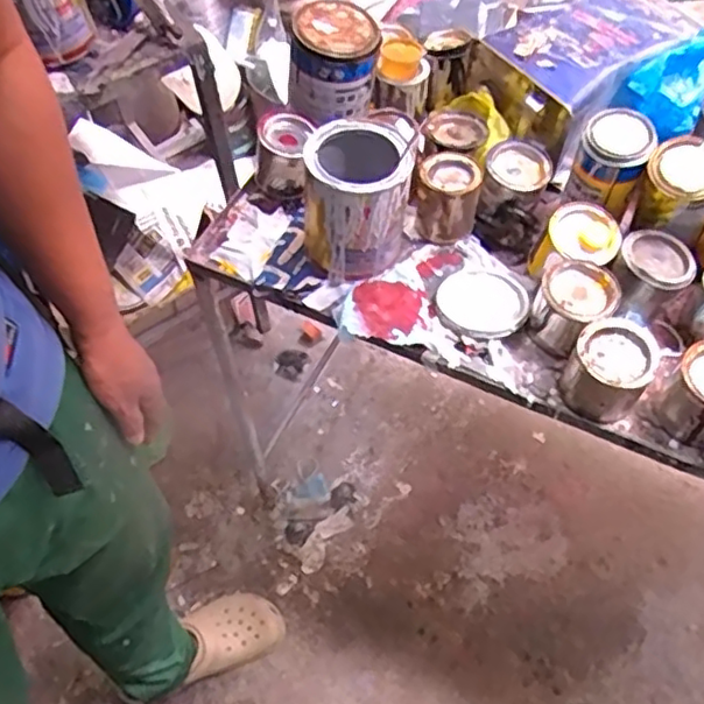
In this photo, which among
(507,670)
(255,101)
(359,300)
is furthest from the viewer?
(255,101)

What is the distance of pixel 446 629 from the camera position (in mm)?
1199

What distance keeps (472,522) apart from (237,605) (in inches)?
17.50

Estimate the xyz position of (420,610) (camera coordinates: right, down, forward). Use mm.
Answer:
(118, 448, 1219)

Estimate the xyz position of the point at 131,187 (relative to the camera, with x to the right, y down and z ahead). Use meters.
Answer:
(-0.442, -0.330, 1.406)

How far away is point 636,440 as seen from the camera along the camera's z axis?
0.653 metres

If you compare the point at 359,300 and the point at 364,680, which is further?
the point at 364,680

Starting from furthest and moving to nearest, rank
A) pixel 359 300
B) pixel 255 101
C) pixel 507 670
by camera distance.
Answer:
pixel 255 101 > pixel 507 670 > pixel 359 300

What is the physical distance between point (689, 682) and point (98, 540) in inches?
38.10

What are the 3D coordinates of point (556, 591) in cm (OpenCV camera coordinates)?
(35.5, 41.6, 122.0)

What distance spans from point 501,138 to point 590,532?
780 millimetres

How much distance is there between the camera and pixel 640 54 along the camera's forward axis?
30.46 inches

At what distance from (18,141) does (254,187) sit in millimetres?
368

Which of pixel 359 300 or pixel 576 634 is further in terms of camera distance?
pixel 576 634

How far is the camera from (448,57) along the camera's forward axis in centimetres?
84.8

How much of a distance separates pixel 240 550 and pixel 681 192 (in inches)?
38.05

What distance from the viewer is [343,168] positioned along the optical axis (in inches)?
29.32

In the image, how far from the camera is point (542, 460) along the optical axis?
52.96 inches

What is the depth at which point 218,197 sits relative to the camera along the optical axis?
1.532m

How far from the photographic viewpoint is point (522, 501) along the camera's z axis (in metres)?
1.312

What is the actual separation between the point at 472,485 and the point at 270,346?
1.702 ft

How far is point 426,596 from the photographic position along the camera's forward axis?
1.230 m

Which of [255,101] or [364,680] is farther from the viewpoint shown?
[255,101]
